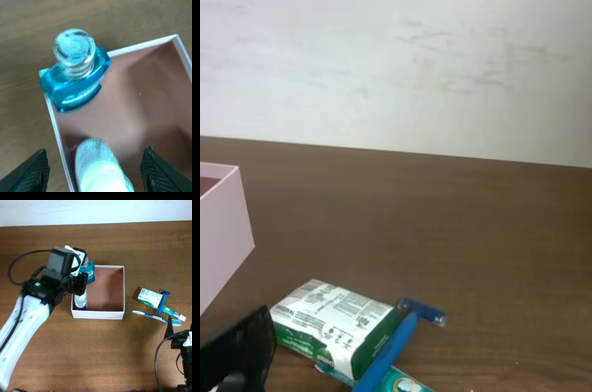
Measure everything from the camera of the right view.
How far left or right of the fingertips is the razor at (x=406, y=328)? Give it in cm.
left: 2.9 cm
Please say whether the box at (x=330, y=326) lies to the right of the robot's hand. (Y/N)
N
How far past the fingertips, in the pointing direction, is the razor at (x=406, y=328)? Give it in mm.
approx. 130 mm
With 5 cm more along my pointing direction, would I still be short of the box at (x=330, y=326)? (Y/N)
Y
